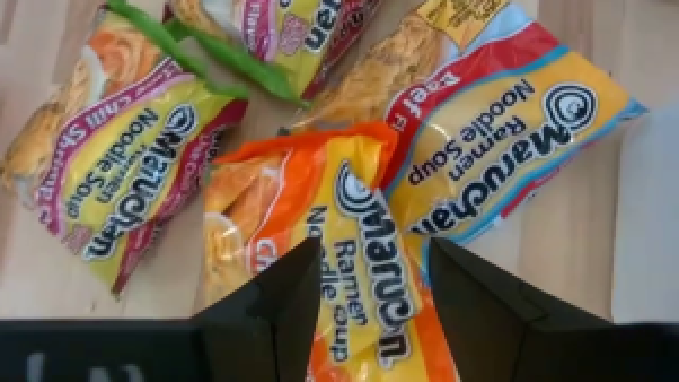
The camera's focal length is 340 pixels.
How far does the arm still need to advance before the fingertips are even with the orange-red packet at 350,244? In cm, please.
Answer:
2.4
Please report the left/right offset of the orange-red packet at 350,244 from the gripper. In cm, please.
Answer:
left 0.7
